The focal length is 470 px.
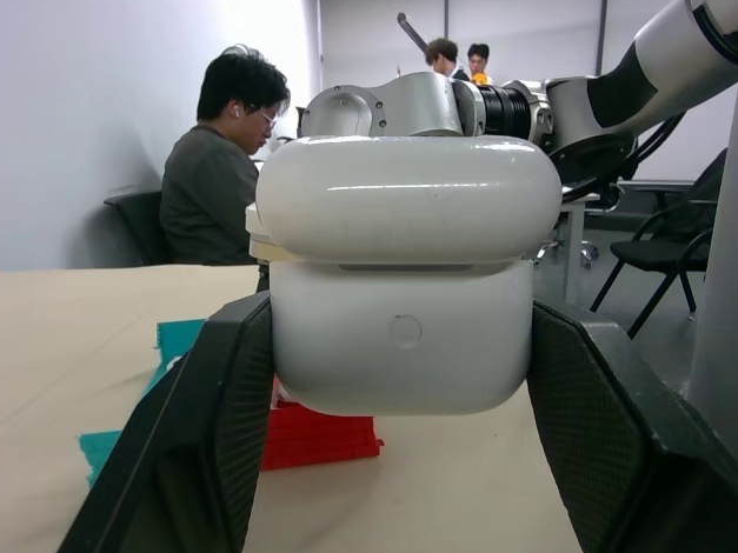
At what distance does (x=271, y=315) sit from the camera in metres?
0.091

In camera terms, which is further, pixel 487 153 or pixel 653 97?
pixel 653 97

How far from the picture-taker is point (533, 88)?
1.074 feet

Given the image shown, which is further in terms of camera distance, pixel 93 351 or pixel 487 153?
pixel 93 351

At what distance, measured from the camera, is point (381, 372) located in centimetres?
8.6

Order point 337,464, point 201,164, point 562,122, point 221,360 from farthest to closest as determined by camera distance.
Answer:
1. point 201,164
2. point 562,122
3. point 337,464
4. point 221,360

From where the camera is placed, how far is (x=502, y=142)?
8.4cm

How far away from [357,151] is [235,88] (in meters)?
1.117

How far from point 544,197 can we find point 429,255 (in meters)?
0.022

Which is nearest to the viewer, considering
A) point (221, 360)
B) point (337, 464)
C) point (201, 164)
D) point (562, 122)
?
point (221, 360)

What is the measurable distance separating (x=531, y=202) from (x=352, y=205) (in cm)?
3.0

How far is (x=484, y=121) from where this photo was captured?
12.02 inches

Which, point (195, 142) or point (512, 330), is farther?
point (195, 142)

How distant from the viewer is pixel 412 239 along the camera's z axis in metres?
0.079

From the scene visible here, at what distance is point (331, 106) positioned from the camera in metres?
0.278

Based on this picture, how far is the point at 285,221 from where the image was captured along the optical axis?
0.263 ft

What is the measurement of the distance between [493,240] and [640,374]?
30 millimetres

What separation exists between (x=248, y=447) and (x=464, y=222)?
0.050 metres

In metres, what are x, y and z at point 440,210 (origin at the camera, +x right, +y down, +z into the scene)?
(0.012, -0.011, 0.077)

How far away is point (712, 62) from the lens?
0.923ft

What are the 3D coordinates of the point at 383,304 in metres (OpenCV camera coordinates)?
(0.003, 0.005, 0.084)

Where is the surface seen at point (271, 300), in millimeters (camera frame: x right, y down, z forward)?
(-19, 5, 92)

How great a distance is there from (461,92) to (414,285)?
256 millimetres
